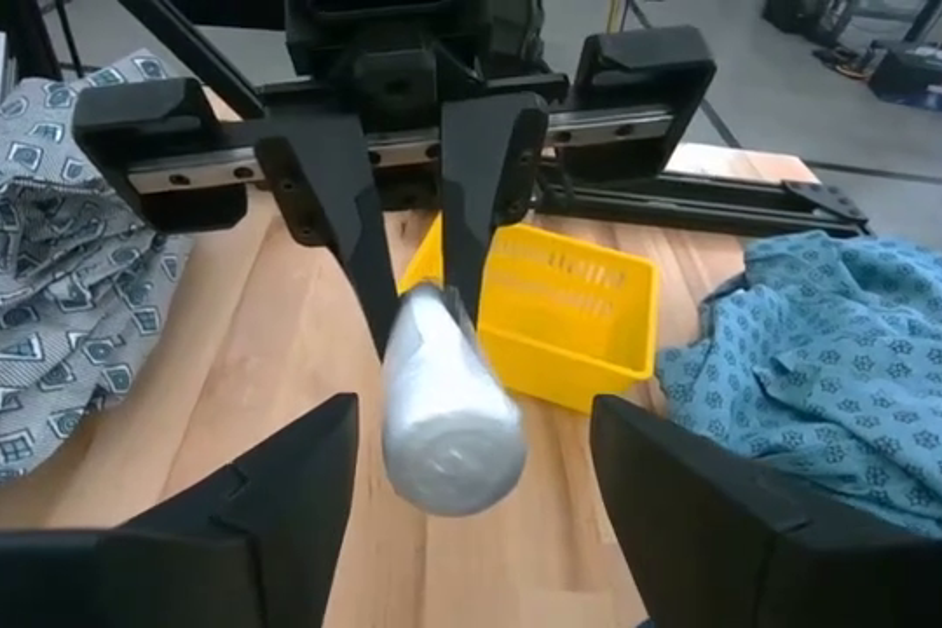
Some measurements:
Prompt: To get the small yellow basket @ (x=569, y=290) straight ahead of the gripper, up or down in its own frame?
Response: The gripper should go down.

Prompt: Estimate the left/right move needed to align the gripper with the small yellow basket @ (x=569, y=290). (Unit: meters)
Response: Something like 0.09 meters to the right.

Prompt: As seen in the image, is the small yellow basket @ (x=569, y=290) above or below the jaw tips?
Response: In the image, the small yellow basket @ (x=569, y=290) is above the jaw tips.

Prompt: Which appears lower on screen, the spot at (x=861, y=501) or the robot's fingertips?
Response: In the photo, the spot at (x=861, y=501) appears lower than the robot's fingertips.

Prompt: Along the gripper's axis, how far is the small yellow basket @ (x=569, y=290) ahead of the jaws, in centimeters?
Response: Something like 30 centimeters.

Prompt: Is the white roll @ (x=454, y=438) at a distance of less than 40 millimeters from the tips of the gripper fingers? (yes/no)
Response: Yes.

